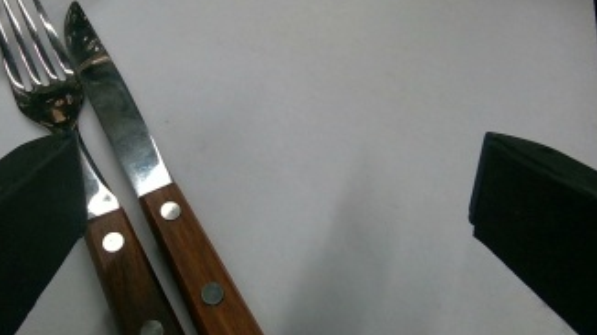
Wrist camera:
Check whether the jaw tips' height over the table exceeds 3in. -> No
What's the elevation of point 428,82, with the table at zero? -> 0.0in
